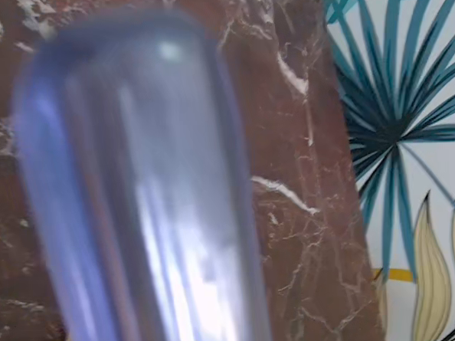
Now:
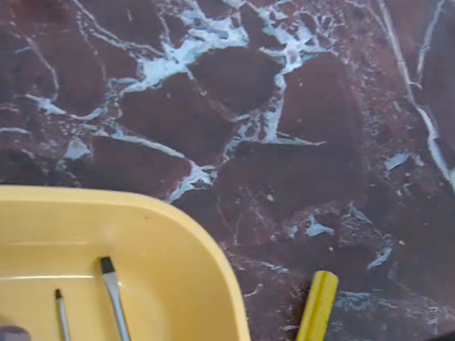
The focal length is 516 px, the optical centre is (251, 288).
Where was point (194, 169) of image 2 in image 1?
out of view
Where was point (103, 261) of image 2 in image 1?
out of view
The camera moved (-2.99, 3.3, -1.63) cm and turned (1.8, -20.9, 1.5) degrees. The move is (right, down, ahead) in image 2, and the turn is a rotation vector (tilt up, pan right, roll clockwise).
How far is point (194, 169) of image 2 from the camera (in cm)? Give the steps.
In image 1: out of view, so can't triangulate
Depth ≈ 31.5 cm
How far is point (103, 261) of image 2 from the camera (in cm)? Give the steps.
In image 1: out of view, so can't triangulate
Depth ≈ 25.4 cm
